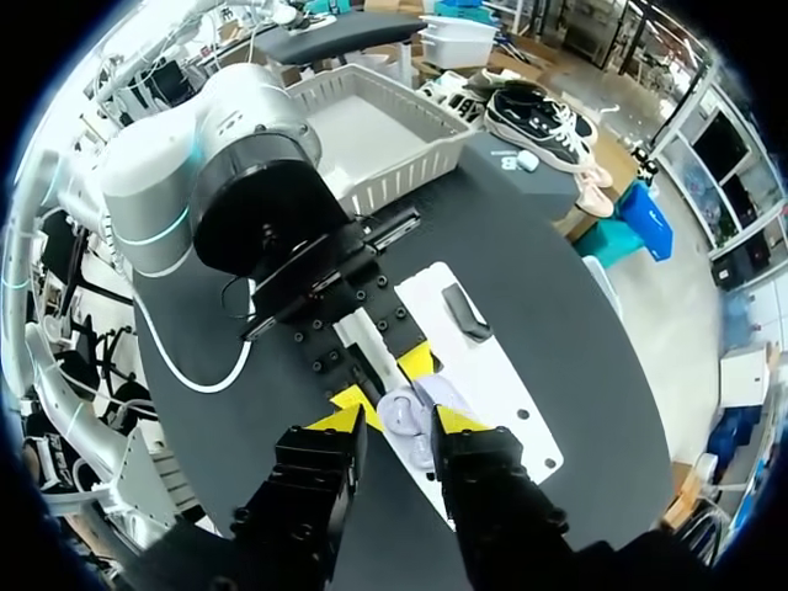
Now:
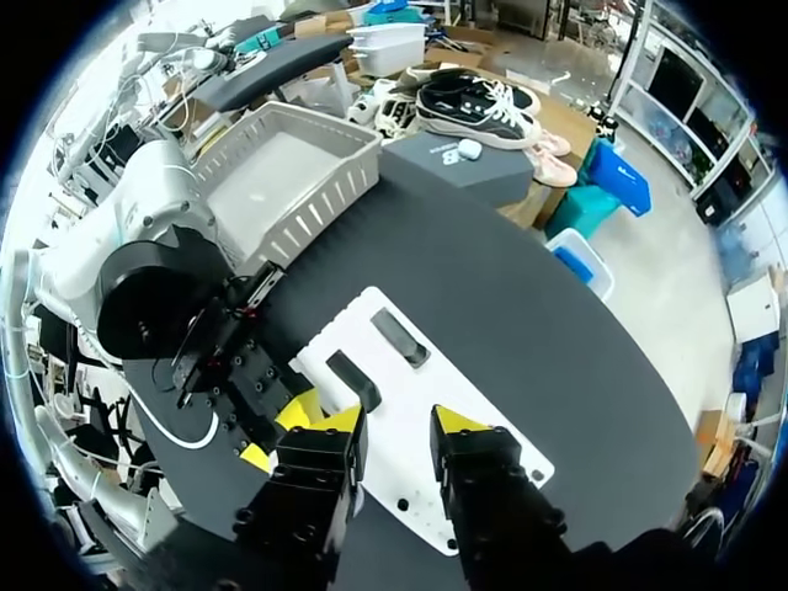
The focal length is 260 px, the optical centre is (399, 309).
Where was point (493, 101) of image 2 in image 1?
[558, 123]
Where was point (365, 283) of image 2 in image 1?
[434, 258]
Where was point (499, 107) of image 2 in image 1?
[562, 130]
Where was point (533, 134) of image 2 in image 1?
[586, 163]
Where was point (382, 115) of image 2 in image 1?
[448, 106]
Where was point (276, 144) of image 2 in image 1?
[351, 106]
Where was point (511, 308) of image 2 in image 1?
[555, 310]
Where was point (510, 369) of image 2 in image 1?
[546, 363]
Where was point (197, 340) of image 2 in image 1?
[307, 266]
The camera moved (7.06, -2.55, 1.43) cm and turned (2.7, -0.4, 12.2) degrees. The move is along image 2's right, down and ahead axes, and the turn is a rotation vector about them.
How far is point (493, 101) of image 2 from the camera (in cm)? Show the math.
In image 1: (558, 123)
Lens distortion: too large to triangulate
Estimated depth ≈ 41.3 cm
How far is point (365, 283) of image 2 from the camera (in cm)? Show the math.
In image 1: (434, 258)
Lens distortion: small
Corrected for the turn = (434, 258) rotated by (-2.7, 0.4, -12.2) degrees = (425, 264)
Parallax in x = 425 − 365 = 60 px
Pixels from centre = 425 − 399 = 26 px
Depth = (focal length × move right − pixels from centre × move ahead) ÷ parallax = (260 × 7.06 − 26 × 1.43) ÷ 60 = (1835.6 − 37.18) ÷ 60 = 1798.42 ÷ 60 = 30.0 cm
